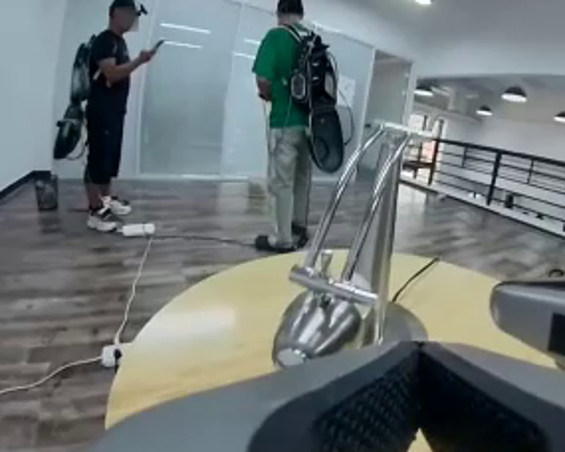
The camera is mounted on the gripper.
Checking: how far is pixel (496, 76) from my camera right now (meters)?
About 3.319 meters
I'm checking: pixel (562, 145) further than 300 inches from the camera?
No
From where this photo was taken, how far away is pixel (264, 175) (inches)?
About 188.3 inches
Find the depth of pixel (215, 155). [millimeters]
About 4484 millimeters
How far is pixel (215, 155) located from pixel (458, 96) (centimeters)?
About 477.7 centimeters
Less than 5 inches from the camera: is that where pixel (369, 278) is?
No
